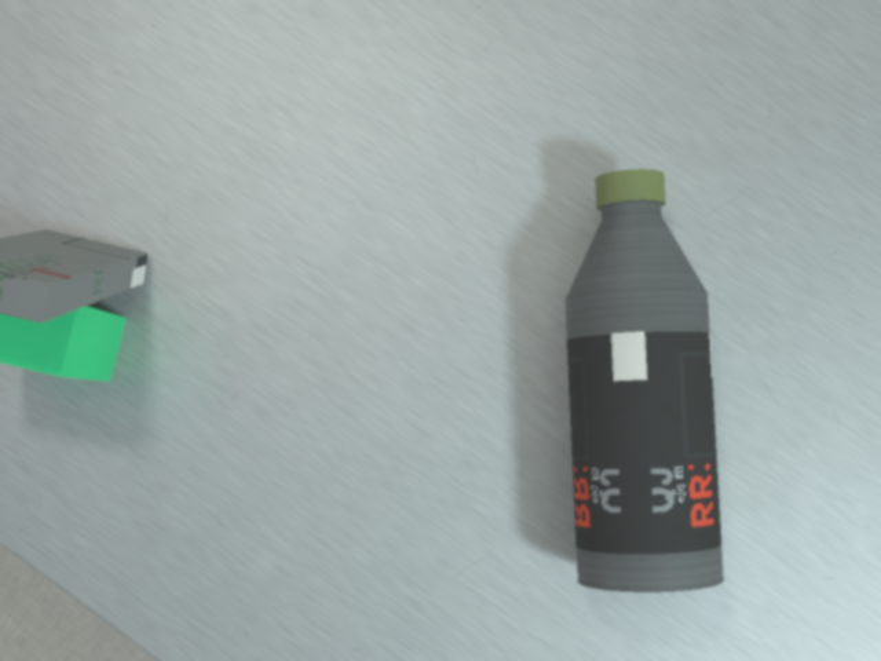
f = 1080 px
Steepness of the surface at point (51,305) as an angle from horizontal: 89°
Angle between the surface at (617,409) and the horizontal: 28°
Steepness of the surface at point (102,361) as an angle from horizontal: 90°
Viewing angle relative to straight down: 4°
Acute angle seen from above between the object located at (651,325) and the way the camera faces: 3°
